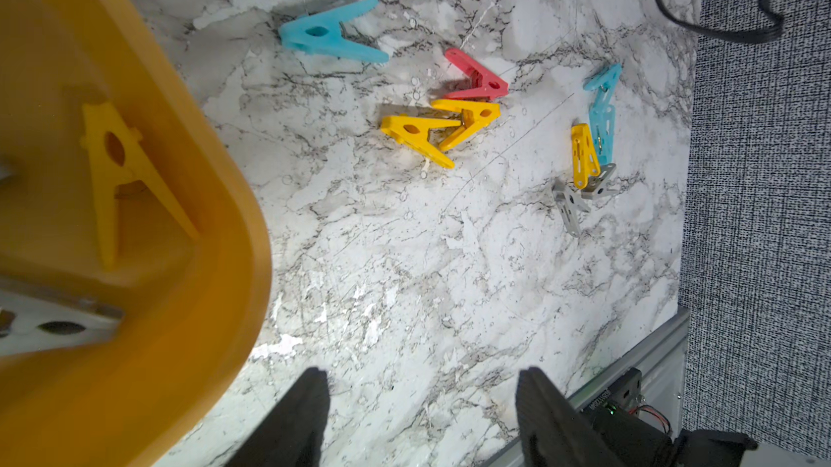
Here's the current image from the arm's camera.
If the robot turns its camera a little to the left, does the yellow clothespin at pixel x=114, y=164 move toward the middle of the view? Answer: Yes
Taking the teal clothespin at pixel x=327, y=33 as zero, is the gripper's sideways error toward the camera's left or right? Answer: Right
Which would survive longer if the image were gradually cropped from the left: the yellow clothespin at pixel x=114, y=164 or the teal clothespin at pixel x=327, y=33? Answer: The teal clothespin
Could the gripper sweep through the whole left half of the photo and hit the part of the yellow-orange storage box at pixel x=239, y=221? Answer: Yes
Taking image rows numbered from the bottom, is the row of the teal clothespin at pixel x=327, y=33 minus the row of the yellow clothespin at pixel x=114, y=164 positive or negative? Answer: Positive
